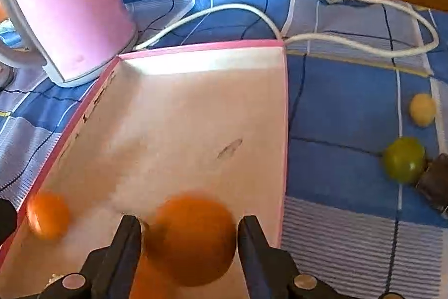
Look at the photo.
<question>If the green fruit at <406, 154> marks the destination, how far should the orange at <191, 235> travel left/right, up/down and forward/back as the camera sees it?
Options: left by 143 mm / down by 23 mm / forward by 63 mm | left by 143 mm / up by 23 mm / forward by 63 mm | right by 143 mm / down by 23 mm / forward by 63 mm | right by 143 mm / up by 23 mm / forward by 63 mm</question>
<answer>right by 143 mm / up by 23 mm / forward by 63 mm</answer>
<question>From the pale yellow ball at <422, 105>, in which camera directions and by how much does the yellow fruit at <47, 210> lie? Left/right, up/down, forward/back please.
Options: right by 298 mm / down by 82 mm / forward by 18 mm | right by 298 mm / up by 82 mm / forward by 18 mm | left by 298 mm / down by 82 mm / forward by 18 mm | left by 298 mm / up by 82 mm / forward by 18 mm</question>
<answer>left by 298 mm / down by 82 mm / forward by 18 mm</answer>
